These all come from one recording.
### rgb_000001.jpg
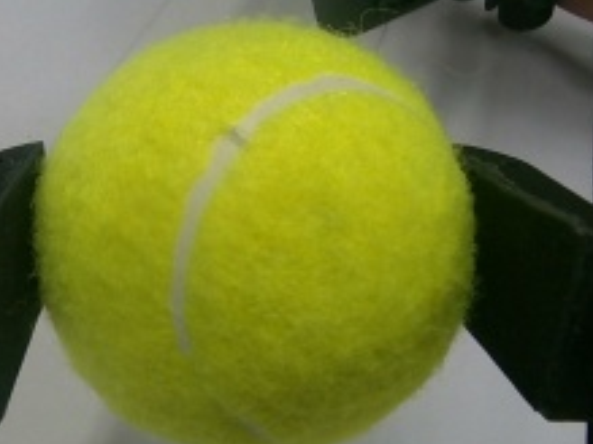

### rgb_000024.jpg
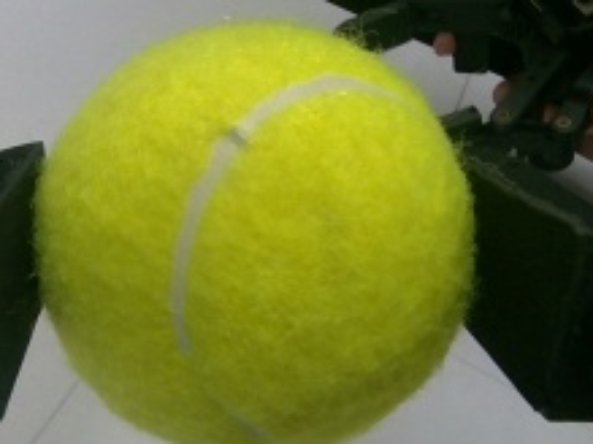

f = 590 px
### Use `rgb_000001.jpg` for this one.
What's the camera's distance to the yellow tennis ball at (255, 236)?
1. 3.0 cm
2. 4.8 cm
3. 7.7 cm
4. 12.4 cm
3.

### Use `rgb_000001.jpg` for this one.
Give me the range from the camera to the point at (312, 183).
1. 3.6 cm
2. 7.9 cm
2.

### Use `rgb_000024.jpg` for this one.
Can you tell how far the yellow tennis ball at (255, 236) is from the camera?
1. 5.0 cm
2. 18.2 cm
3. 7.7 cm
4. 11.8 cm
3.

